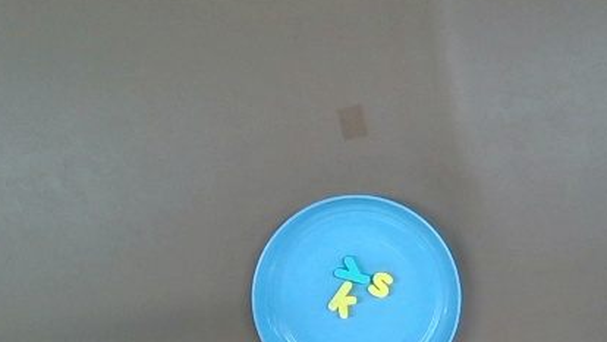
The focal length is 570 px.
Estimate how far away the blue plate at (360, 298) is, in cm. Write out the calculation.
True span: about 19.8 cm
Endpoints: (252, 298), (461, 298)
Span in the image = 461 - 252 = 209 px
Depth = focal length * true span / span in the image = 570 * 19.8 / 209 = 54.0 cm
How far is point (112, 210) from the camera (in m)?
0.56
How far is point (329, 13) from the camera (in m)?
0.54
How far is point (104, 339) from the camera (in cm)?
56.8
